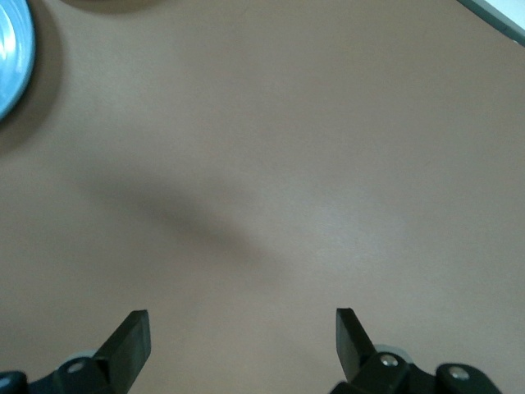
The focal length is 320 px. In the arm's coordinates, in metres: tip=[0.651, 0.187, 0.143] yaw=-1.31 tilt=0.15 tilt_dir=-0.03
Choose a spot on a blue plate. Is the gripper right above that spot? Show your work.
Blue plate: at (17, 32)
Where the gripper would land: (245, 263)
Error right in the picture ≈ -0.207 m
Error up in the picture ≈ 0.221 m
Picture right, in the arm's axes = (cos(yaw), sin(yaw)) = (cos(-1.31), sin(-1.31)) = (0.258, -0.966)
Picture up, in the arm's axes = (-sin(yaw), cos(yaw)) = (0.966, 0.258)
Move = error right × picture right + error up × picture up = -0.207 × (0.258, -0.966) + 0.221 × (0.966, 0.258) = (0.160, 0.257) m
New position = tip + move = (0.651, 0.187) + (0.160, 0.257) = (0.811, 0.444) m
Distance to move = √(0.160² + 0.257²) = 0.303 m
Lined up (within 0.02 m)? 0.303 ≥ 0.02, so no
